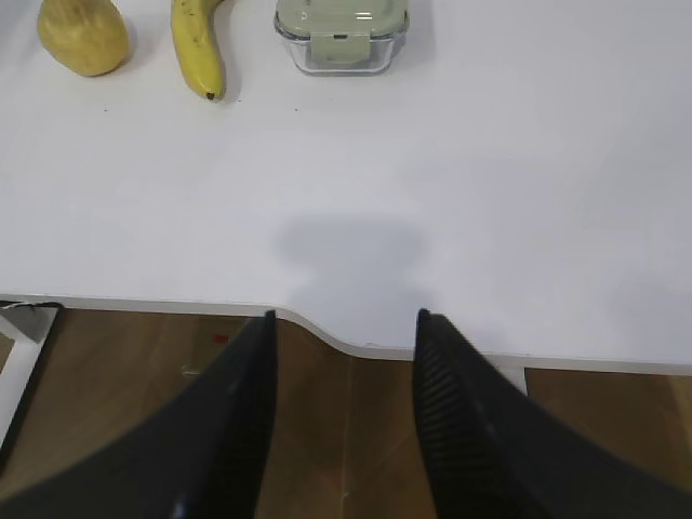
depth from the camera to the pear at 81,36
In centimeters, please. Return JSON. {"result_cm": 42.7}
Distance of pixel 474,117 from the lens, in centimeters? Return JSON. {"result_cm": 42.7}
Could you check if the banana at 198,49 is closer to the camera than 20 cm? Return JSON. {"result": false}
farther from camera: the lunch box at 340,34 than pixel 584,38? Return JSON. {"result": false}
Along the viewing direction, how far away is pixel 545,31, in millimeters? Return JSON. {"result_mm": 487}
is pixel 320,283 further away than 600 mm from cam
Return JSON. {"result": false}
